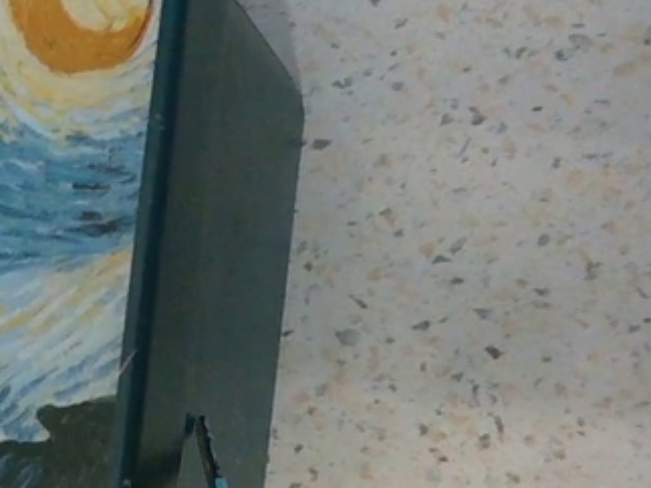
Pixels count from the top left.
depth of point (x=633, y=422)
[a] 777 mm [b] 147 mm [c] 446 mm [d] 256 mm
[b]
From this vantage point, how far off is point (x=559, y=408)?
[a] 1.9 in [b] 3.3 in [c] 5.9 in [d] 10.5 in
[c]
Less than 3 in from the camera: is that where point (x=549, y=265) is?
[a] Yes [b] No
[b]
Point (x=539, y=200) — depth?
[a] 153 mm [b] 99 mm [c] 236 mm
[a]
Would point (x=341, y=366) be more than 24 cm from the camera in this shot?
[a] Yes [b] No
[b]
